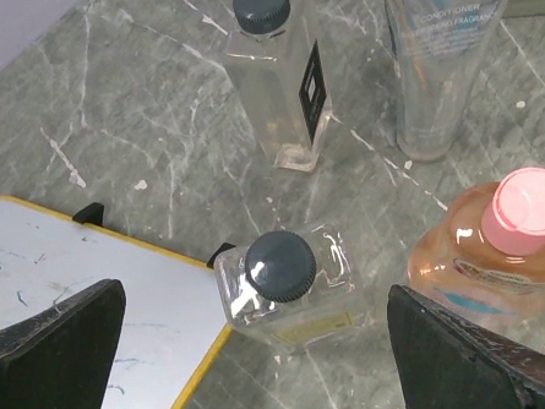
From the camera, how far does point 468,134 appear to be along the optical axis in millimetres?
435

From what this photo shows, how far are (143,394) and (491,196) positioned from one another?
0.24 m

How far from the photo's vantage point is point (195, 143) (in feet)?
1.61

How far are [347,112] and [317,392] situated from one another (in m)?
0.26

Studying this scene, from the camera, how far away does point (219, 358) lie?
1.326 feet

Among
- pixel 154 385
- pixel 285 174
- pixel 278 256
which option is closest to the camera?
pixel 278 256

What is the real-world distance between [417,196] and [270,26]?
0.660ft

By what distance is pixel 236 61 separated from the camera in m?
0.32

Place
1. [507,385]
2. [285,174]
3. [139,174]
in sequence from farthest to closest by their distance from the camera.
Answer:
1. [139,174]
2. [285,174]
3. [507,385]

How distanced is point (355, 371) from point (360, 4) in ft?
1.21

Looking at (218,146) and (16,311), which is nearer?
(16,311)

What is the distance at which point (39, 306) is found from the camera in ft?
1.21

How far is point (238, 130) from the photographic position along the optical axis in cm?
48.6

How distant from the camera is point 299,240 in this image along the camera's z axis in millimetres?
240

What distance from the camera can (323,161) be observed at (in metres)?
0.46

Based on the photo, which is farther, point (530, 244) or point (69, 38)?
point (69, 38)

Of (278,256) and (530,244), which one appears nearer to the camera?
(530,244)

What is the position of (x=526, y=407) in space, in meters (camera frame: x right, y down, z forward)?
(0.038, 0.031, 0.071)

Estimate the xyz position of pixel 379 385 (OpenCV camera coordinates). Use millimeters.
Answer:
(84, 143, 371)

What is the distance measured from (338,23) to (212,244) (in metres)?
0.26

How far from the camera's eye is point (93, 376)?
0.12m

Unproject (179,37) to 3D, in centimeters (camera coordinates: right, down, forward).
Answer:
(-10.5, -18.8, 54.9)

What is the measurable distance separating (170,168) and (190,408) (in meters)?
0.23
